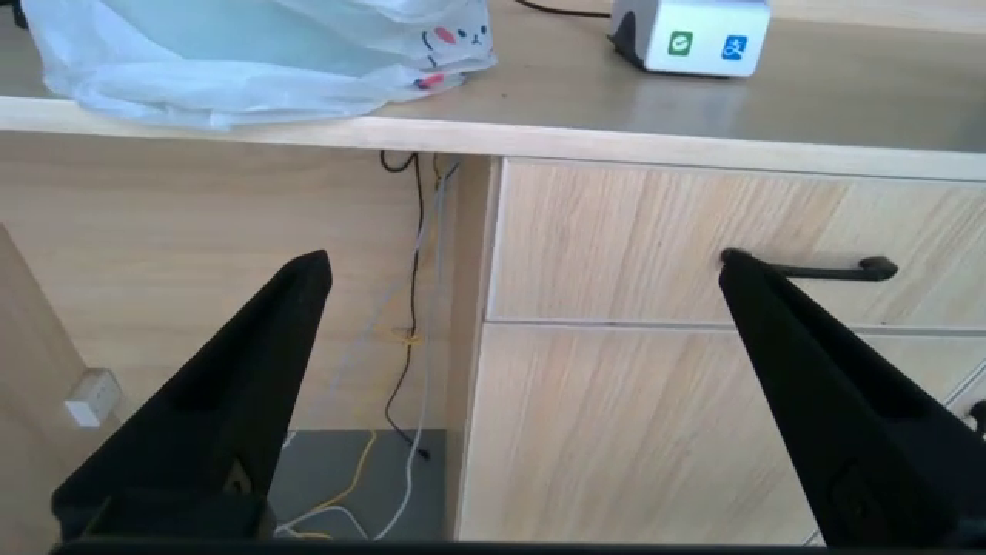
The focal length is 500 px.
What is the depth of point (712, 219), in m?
0.335
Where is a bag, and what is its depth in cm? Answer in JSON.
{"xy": [207, 63], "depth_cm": 22.8}
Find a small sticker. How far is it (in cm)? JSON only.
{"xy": [680, 45], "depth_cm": 38.7}
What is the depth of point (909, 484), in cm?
7.1
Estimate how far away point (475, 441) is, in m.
0.476
